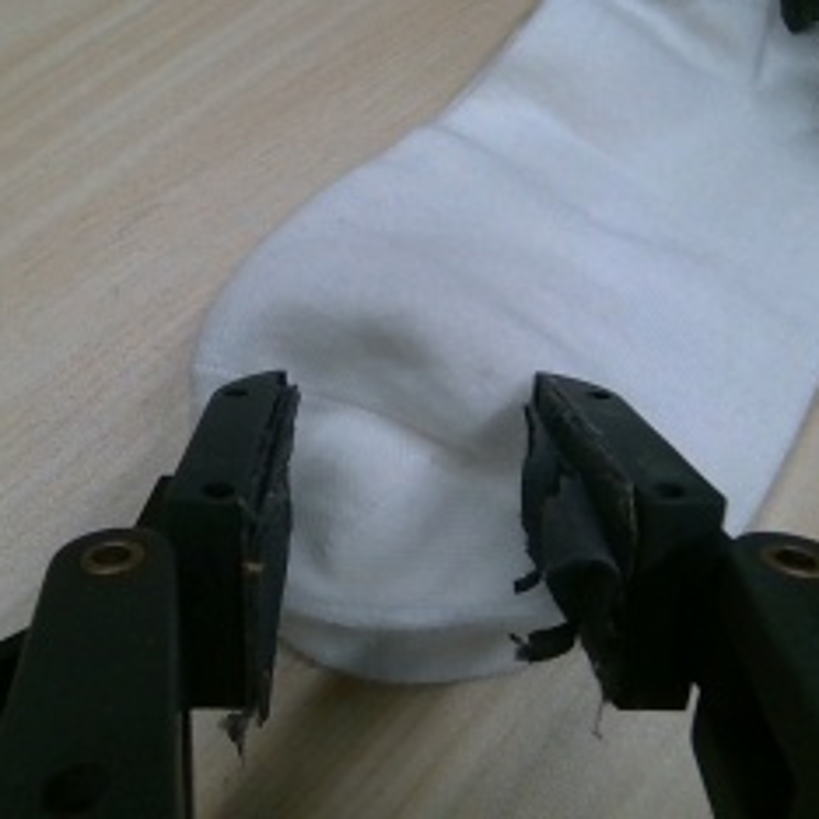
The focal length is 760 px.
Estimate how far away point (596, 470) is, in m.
0.079
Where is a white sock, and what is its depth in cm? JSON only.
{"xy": [582, 278], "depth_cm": 12.3}
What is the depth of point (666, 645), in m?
0.071
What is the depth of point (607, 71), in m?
0.155
